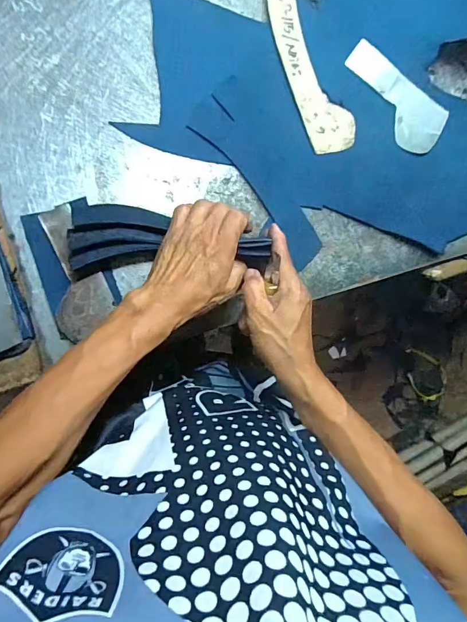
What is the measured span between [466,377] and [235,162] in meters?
1.45

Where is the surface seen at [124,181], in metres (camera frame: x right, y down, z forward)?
(-0.122, -0.145, 0.454)

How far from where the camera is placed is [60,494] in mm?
296

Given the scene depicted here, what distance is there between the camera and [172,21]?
450 millimetres

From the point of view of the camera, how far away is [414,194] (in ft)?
1.61

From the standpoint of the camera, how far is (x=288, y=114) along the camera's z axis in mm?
464

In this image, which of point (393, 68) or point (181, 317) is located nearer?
point (181, 317)

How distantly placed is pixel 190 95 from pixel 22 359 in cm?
34.6

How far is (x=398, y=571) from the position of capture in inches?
10.61

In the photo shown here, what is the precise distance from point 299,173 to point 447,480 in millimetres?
1444

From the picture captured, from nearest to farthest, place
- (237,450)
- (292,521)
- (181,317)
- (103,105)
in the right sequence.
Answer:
1. (292,521)
2. (237,450)
3. (181,317)
4. (103,105)

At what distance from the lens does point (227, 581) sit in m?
0.23

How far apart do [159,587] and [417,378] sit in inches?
57.68

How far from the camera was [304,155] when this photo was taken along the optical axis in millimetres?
472

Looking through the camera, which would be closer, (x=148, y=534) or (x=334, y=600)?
(x=334, y=600)

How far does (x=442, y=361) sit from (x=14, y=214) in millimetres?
1512

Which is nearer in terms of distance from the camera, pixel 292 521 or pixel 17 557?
pixel 17 557

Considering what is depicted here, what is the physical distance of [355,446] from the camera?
0.37 meters

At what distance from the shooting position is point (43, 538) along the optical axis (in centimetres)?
24.4

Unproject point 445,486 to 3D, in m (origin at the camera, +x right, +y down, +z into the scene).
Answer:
(0.774, 0.640, 1.471)

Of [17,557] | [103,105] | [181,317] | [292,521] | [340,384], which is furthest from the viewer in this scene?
[340,384]

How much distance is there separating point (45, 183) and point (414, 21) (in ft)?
1.48

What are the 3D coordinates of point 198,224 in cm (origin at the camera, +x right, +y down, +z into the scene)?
(-3.4, -8.6, 40.8)
